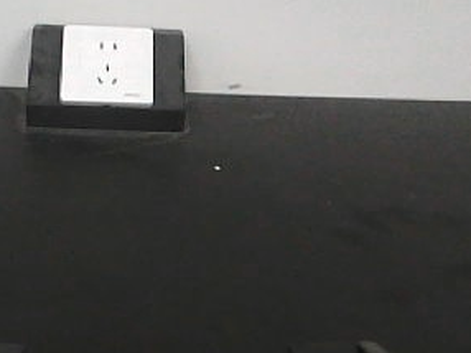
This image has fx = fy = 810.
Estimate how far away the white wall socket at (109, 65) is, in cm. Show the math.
Real size: about 8.5 cm
Endpoints: (62, 63), (153, 67)
Apparent size = sqrt((153 - 62)^2 + (67 - 63)^2) = 91 px
Depth = focal length * real size / apparent size = 810 * 8.5 / 91 = 75.7 cm
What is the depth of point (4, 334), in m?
0.513
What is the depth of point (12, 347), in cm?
11.4
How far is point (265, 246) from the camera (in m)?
0.611
